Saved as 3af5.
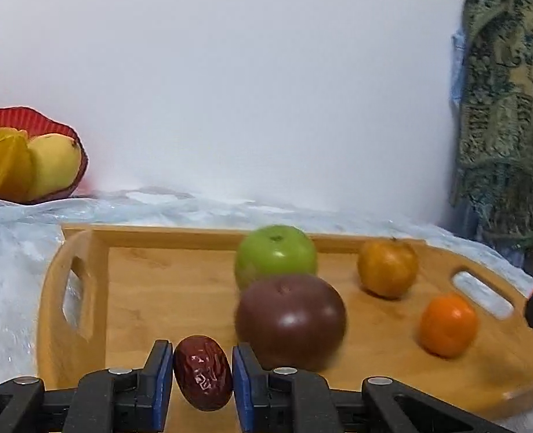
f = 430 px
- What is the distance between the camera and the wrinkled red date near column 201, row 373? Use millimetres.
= 136
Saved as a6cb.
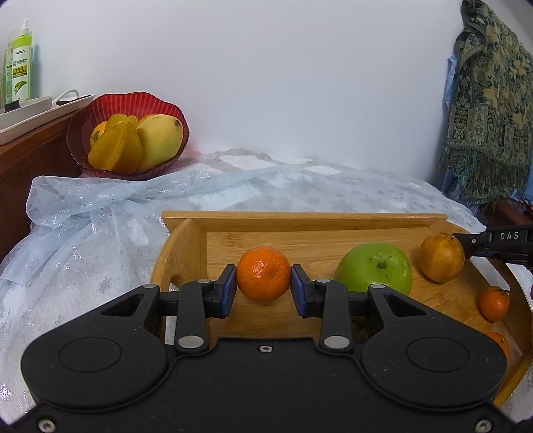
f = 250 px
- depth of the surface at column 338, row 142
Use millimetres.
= 589
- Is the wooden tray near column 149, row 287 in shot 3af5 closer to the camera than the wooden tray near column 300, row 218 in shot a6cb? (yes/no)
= No
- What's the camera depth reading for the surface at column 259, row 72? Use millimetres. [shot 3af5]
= 710
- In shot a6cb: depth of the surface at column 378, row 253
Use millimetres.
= 155
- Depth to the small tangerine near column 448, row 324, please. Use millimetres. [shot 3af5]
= 268
